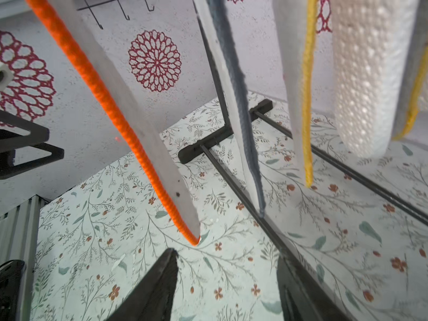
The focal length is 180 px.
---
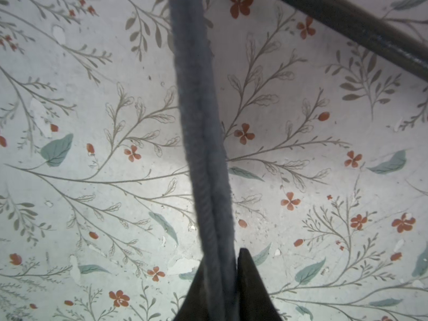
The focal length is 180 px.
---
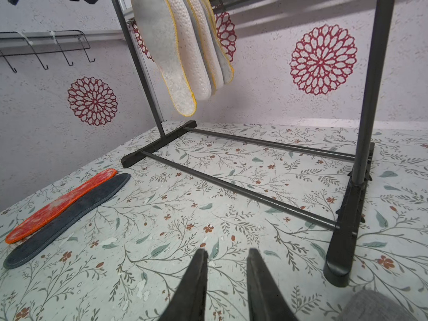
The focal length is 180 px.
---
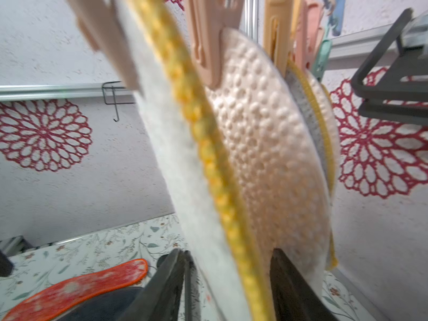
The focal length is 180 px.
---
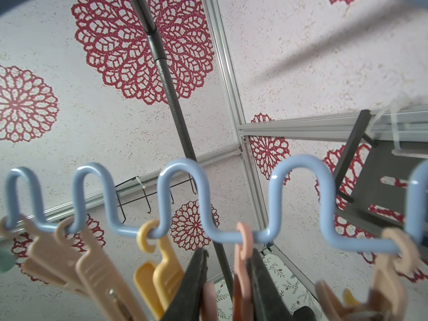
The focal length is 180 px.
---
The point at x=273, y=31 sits 0.352 meters from the camera.
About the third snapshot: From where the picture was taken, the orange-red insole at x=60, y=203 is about 0.473 meters away.
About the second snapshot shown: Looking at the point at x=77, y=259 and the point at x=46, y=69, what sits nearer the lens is the point at x=46, y=69.
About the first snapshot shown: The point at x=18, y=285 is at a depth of 0.378 meters.
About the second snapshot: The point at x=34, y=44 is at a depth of 0.135 meters.
